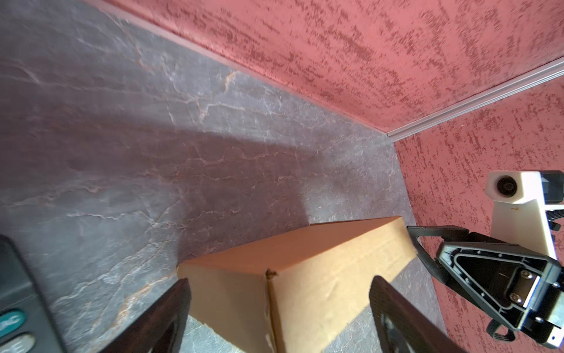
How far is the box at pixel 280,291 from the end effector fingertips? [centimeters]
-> 0.3 cm.
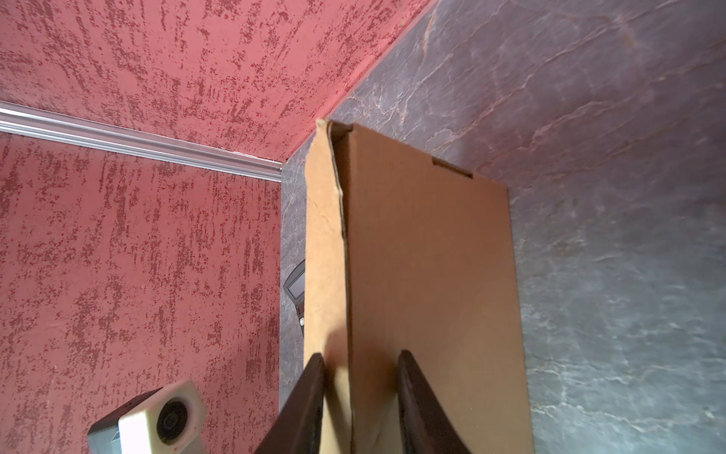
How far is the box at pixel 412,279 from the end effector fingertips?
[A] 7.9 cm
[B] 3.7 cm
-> [B] 3.7 cm
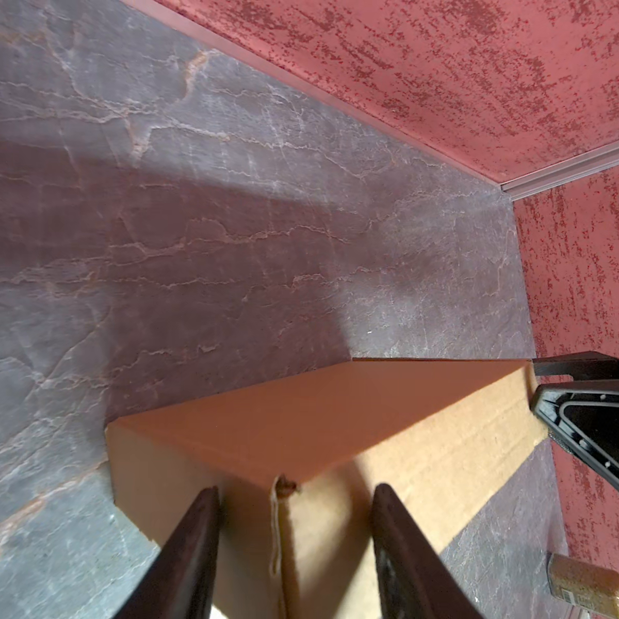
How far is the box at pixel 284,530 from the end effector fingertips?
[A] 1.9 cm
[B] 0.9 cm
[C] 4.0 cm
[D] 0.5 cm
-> [A] 1.9 cm
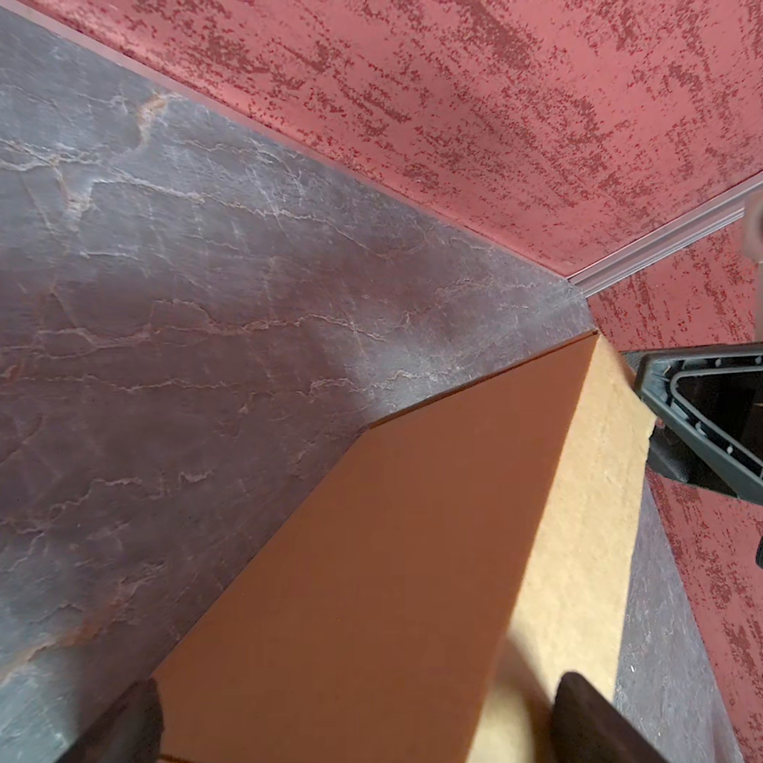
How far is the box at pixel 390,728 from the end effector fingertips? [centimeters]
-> 0.8 cm.
